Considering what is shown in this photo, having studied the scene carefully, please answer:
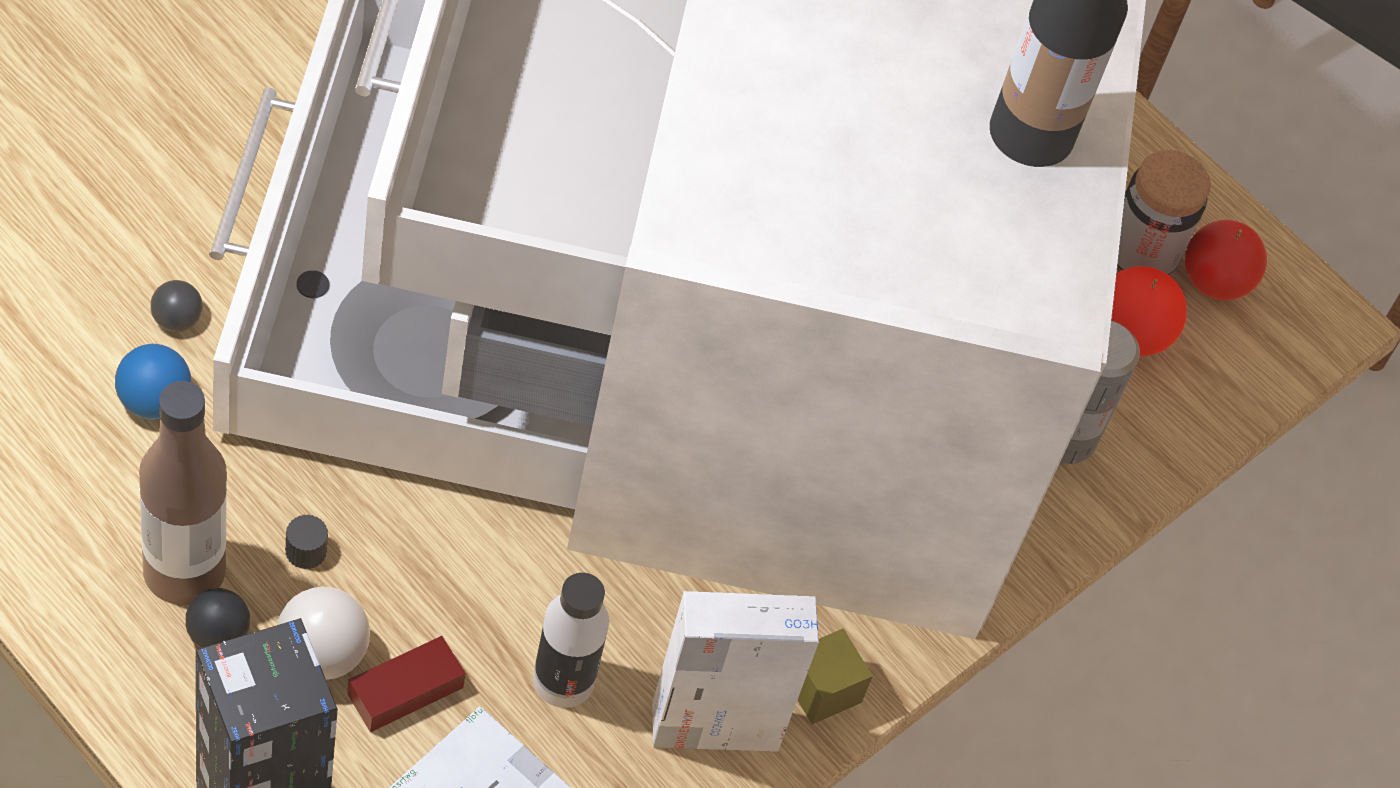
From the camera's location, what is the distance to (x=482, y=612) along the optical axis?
2147 millimetres

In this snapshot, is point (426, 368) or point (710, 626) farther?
point (426, 368)

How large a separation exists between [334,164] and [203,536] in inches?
15.97

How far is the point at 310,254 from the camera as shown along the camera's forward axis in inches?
89.58

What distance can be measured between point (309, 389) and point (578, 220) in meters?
0.24

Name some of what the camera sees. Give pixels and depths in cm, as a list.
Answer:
- block (406, 683): 208.1 cm
- bottle (572, 642): 203.4 cm

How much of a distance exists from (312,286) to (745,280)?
0.50 m

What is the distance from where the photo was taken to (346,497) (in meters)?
2.18

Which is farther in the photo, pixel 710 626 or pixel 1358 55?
pixel 1358 55

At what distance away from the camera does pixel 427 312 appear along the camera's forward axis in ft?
7.40

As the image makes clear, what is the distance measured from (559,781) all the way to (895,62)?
1.815 feet

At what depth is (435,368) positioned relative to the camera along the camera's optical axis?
2.23 metres

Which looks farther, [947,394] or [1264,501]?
[1264,501]

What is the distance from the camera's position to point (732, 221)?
1.91 m

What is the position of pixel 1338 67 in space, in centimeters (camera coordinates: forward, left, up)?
(357.3, -78.5, 40.1)

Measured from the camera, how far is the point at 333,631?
205.1 cm

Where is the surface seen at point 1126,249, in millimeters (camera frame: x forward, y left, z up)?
(2378, -349, 118)

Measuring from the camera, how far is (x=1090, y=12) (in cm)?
184.8
